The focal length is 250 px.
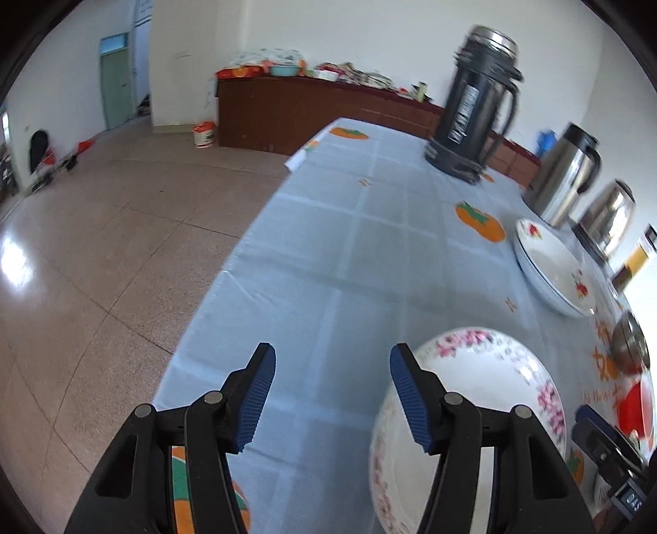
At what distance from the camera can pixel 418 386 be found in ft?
0.274

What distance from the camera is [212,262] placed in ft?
4.105

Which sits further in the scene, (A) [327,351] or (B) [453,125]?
(B) [453,125]

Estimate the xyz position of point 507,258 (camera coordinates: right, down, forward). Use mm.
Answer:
(237, -33, 279)

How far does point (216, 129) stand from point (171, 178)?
0.860 meters

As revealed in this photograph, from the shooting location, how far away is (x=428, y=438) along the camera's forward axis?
62 millimetres

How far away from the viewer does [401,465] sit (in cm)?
11.9

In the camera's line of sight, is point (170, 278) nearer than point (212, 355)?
No

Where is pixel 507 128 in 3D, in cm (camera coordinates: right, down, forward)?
(32.9, -28.7, 31.7)

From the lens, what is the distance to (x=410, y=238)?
0.263 metres

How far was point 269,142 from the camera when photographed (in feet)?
6.869

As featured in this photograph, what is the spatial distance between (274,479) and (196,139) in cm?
298.8

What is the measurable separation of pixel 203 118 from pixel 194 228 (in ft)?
5.884

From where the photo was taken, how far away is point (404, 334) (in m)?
0.186

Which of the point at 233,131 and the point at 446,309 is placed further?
the point at 233,131

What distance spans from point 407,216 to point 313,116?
2.060m

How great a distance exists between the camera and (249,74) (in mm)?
1578
